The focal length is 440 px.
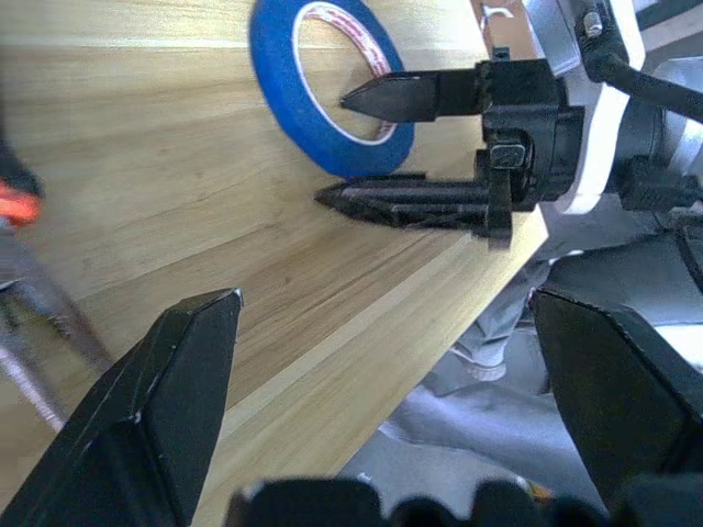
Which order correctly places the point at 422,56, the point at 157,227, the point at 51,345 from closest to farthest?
the point at 51,345 < the point at 157,227 < the point at 422,56

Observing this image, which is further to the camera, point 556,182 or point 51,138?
point 556,182

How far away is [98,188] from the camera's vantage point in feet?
0.466

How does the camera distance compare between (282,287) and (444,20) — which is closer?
(282,287)

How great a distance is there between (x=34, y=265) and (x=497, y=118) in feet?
0.546

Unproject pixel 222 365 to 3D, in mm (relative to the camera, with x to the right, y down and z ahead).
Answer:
(-27, 21, 91)

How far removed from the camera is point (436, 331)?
0.878ft

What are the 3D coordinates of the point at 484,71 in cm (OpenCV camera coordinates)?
(5.7, -8.3, 18.5)

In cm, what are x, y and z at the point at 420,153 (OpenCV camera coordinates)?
(4.5, -7.3, 28.3)

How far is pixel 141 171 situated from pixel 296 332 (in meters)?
0.088

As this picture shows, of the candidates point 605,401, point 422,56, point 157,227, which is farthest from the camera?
point 422,56

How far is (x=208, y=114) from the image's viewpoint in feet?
0.577

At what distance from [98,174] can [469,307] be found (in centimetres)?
23.7

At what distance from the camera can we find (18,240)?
119 millimetres

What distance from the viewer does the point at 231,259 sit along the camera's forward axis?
172mm

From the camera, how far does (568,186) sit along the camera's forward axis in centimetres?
17.9

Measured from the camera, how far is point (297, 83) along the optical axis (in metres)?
0.202

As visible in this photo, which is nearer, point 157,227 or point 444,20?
point 157,227

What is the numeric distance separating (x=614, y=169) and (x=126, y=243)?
0.190 metres

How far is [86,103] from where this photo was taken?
0.471 ft

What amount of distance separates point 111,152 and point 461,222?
134 mm

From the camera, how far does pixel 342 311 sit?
0.211 m

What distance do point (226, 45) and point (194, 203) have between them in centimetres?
7.7
